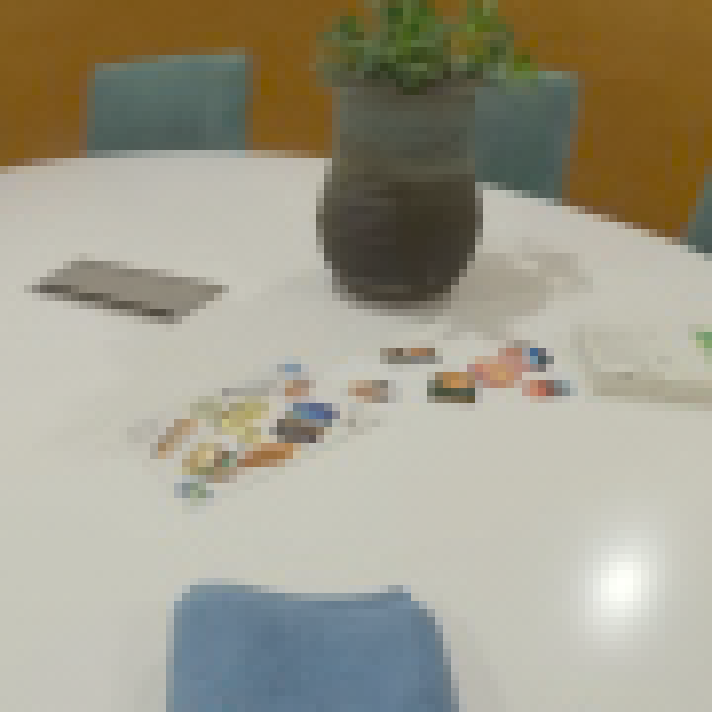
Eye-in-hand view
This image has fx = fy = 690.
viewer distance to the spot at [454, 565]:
0.494 meters
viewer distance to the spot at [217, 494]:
0.564 meters
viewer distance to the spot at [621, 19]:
2.377 meters
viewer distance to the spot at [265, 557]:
0.502 meters
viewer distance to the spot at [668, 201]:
2.604 meters
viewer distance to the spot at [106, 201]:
1.312 meters
